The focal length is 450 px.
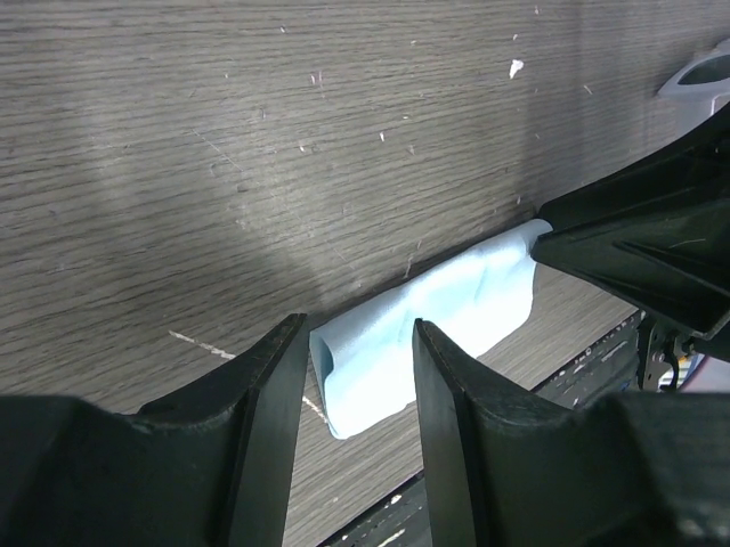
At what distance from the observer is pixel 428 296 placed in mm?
192

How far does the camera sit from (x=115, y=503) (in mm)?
41

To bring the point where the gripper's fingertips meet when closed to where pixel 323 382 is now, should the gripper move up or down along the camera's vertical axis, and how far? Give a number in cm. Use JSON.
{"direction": "down", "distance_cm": 2.5}

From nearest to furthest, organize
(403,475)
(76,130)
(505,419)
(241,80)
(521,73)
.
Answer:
(505,419), (76,130), (241,80), (521,73), (403,475)

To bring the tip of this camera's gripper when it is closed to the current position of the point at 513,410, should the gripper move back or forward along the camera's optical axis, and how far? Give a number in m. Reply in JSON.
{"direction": "back", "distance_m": 0.078}

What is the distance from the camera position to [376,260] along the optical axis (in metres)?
0.18

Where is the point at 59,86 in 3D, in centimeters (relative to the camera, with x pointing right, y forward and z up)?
(-7.5, 10.8, 4.6)

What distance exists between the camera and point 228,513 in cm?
6.9

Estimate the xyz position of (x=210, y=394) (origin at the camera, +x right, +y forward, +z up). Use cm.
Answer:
(-2.8, 8.1, -2.2)

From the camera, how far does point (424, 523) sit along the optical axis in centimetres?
24.9

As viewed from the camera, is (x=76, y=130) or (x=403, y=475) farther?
(x=403, y=475)

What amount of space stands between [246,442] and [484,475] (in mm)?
38

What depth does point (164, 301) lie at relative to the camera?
0.14 m

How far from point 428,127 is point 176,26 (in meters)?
0.10

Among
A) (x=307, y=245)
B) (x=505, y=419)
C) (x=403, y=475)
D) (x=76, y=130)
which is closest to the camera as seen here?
(x=505, y=419)

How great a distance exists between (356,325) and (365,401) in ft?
0.15

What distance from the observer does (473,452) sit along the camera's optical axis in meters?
0.07

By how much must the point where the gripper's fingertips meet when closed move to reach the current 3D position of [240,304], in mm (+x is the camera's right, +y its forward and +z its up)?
(-40, 2, 7)

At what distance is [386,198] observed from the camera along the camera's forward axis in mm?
177

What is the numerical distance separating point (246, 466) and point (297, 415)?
0.05m

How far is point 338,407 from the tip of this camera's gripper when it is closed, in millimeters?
53

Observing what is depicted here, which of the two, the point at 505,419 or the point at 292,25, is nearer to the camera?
the point at 505,419

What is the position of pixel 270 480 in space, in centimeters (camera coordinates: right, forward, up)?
(-2.0, 9.3, -4.3)

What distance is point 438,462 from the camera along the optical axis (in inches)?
3.84

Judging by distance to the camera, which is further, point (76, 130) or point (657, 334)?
point (657, 334)

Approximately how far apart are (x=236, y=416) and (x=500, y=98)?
0.609 feet

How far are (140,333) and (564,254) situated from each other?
18.1cm
